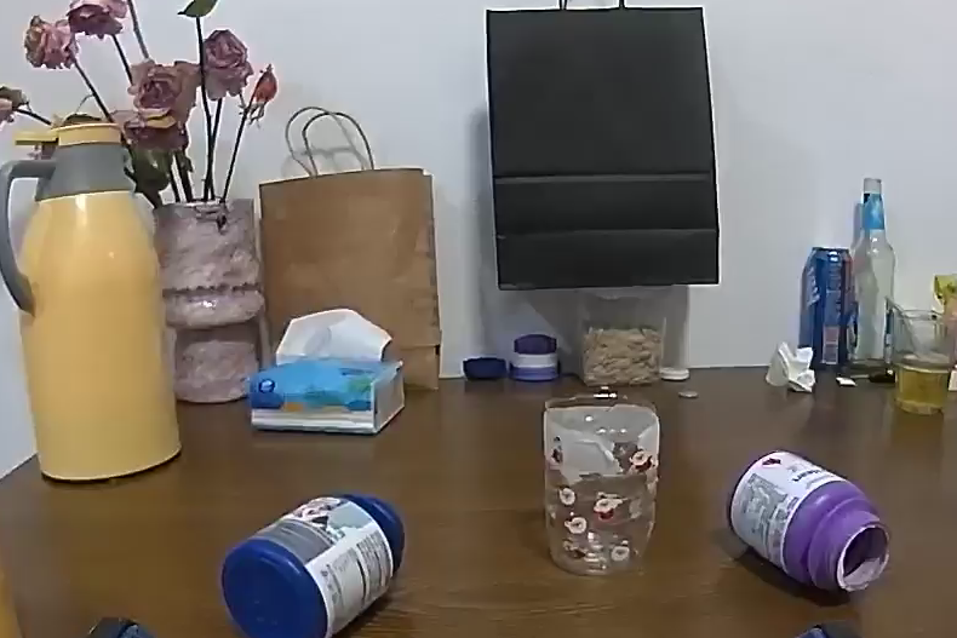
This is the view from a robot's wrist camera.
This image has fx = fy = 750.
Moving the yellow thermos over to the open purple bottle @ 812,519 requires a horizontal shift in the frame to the right.
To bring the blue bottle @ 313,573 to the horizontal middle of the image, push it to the right.
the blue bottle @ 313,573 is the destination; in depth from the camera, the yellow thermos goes closer
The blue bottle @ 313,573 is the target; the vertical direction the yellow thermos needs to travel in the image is down.
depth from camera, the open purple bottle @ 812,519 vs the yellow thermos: closer
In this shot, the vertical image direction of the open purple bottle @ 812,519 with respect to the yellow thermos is down.
